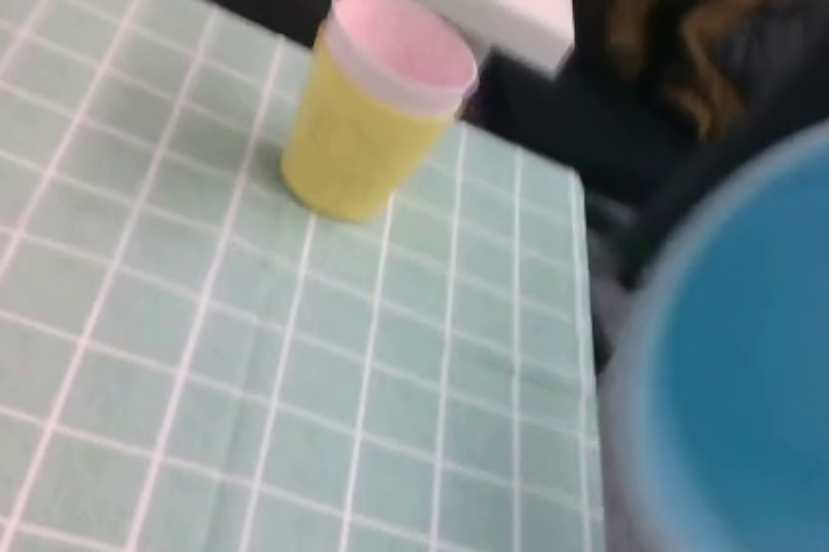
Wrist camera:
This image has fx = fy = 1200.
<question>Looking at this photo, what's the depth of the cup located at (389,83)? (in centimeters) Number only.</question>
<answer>55.6</answer>
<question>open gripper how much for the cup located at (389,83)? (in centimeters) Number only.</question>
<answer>6.7</answer>
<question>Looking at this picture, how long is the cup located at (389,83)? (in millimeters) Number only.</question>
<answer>115</answer>
